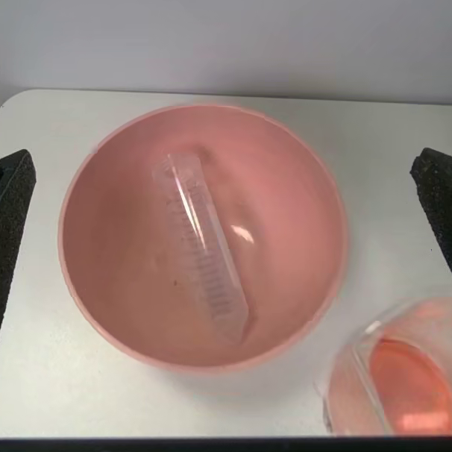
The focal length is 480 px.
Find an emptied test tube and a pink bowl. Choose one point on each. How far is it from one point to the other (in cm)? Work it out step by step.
Emptied test tube: pixel (208, 264), depth ≈ 29.9 cm
Pink bowl: pixel (277, 201), depth ≈ 29.6 cm
Gap in the image plane ≈ 5.8 cm
Depth gap = 29.9 - 29.6 = 0.3 cm
Distance = √(gap in the image plane² + depth gap²) = √(5.8² + 0.3²) = 5.8 cm
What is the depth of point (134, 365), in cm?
29.6
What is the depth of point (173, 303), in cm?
29.9
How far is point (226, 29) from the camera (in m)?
0.316
